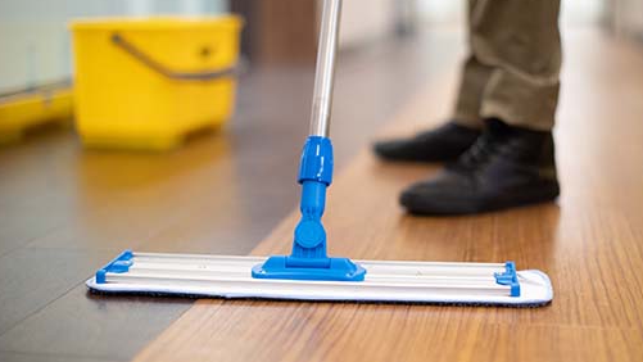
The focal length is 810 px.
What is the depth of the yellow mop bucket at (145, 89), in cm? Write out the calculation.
Edges: (73, 82), (236, 82)
Actual size ≈ 34.9 cm
Size in pixels = 236 - 73 = 163 px
Depth = focal length · actual size / size in pixels = 810 · 34.9 / 163 = 173.4 cm
